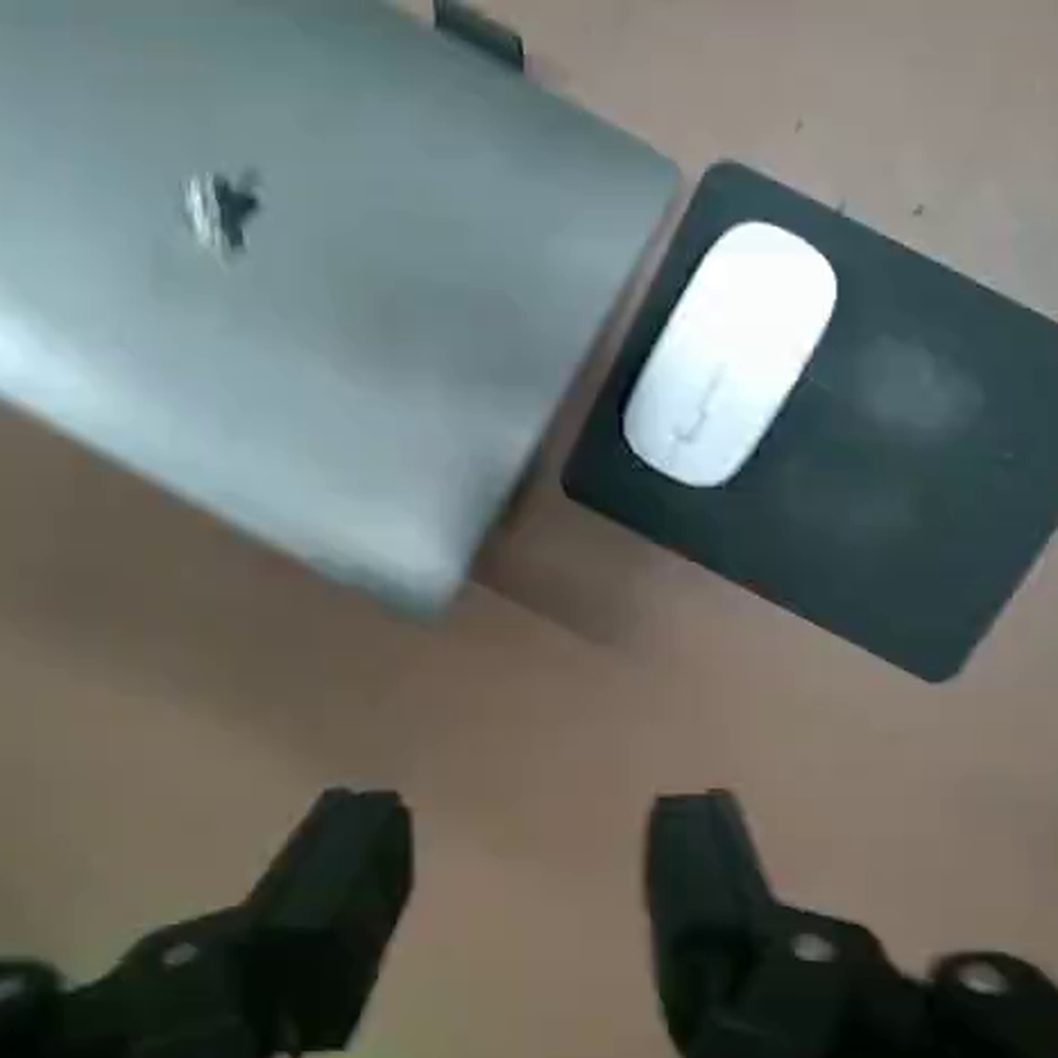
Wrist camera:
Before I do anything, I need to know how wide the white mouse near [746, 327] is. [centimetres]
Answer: 5.7 centimetres or so.
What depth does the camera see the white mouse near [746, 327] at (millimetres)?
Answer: I'd estimate 360 millimetres.
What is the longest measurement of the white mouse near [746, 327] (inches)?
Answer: I'd say 4.4 inches.
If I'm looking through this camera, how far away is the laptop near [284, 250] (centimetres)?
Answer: The laptop near [284, 250] sits about 34.1 centimetres away.
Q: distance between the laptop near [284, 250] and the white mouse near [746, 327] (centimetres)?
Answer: Approximately 18.7 centimetres.
